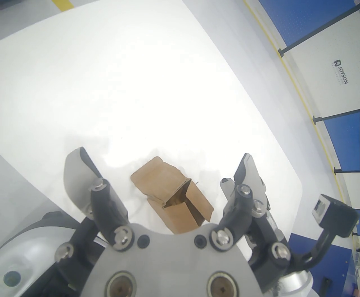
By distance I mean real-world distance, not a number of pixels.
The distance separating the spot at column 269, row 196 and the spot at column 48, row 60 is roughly 0.720 meters.
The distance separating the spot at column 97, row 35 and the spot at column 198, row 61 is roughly 0.270 meters.
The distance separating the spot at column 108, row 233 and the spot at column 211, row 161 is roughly 0.339 meters.
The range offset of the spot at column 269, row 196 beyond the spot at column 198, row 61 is 0.083 meters.
